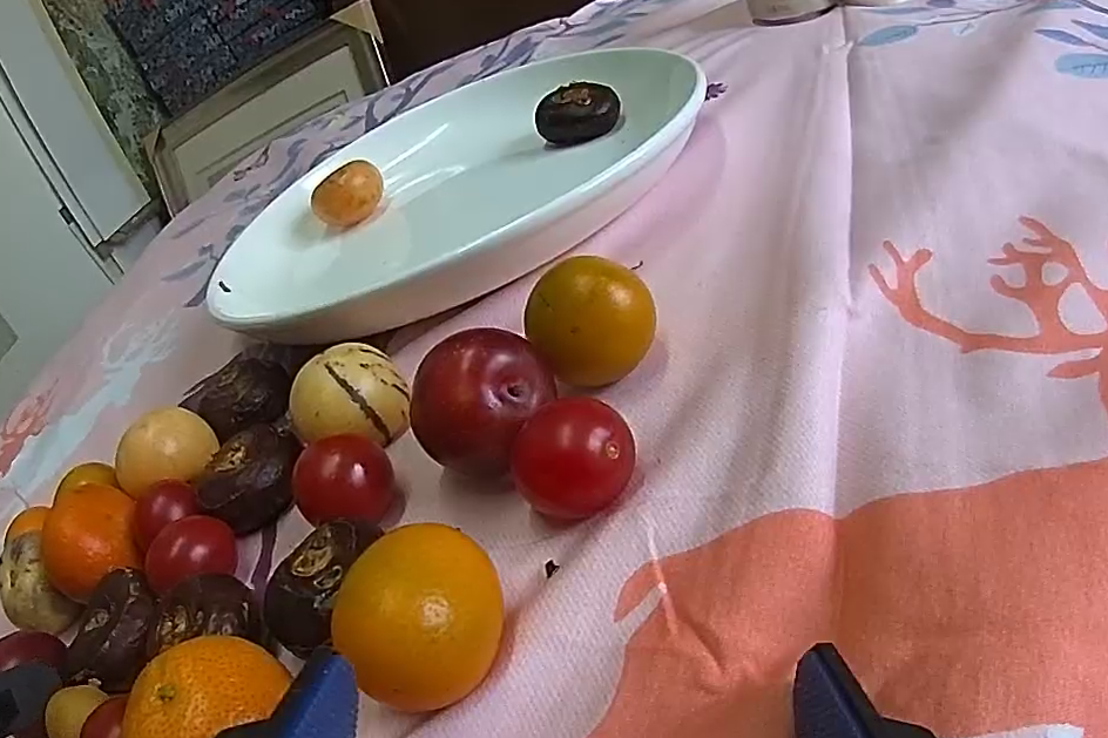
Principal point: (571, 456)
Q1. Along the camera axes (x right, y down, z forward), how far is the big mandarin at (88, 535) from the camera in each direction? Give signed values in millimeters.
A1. (-172, 23, 211)

